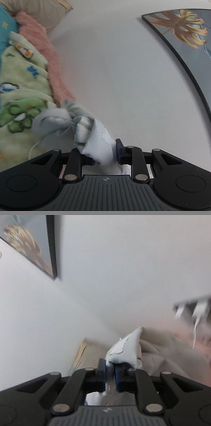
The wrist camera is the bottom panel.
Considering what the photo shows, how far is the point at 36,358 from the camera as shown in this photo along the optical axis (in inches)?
49.44

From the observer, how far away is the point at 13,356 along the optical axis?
120.4 centimetres

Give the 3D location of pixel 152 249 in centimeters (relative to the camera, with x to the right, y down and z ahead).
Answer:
(11.4, -17.2, 34.8)

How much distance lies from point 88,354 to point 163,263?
99.6 centimetres

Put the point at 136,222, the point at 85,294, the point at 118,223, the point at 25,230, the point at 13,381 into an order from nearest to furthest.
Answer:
the point at 136,222, the point at 118,223, the point at 25,230, the point at 85,294, the point at 13,381

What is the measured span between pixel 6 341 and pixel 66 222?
1177 millimetres

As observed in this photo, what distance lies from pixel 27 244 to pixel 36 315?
2.212 ft

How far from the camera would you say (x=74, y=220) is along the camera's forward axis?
421 millimetres

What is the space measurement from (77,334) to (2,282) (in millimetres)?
870

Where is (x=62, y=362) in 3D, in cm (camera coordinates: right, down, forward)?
(-37.2, 35.6, 130.3)

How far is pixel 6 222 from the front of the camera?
642 millimetres

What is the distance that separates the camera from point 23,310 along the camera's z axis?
49.87 inches

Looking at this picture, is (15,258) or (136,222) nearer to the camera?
(136,222)

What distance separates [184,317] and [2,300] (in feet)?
4.655

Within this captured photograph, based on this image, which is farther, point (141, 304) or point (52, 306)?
point (52, 306)

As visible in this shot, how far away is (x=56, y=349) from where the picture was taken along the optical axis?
4.284 ft

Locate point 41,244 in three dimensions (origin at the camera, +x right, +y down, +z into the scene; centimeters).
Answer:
(-30.9, -36.6, 65.9)

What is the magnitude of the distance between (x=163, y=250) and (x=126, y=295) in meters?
0.339

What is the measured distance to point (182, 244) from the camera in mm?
275

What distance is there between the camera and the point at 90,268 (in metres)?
0.655

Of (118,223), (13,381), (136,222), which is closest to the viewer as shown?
(136,222)

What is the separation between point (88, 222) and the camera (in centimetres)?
39.4

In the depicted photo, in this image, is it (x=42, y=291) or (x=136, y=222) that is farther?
(x=42, y=291)
